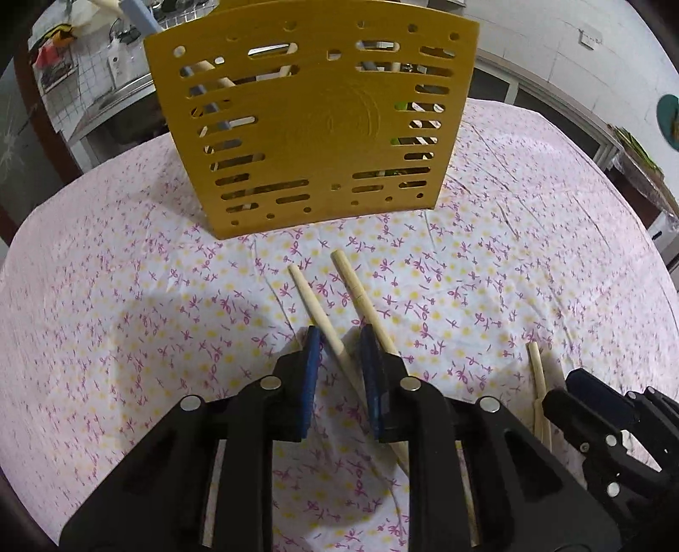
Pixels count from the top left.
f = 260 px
Please report the distance between the lens and the floral-cloth desk at (x=127, y=306). Reply in plain English.

12.2 centimetres, roughly.

From this vantage point, how far off is the spot at (x=382, y=380)? Reply in plain English.

8.1 centimetres.

From this vantage point, how far off is the spot at (x=134, y=154)? Reply in plain English.

Depth: 22.1 centimetres.

Find the distance between the spot at (x=257, y=60) and the camera. Reply in plain English.

It's about 7.0 centimetres away.

Distance between the floral-cloth desk at (x=127, y=306) and the spot at (x=358, y=211) please
Reply in plain English.

About 15.7 centimetres.

Now find how far the spot at (x=382, y=380) is from the spot at (x=257, y=60). Reply in plain English.

I'd say 12.3 centimetres.

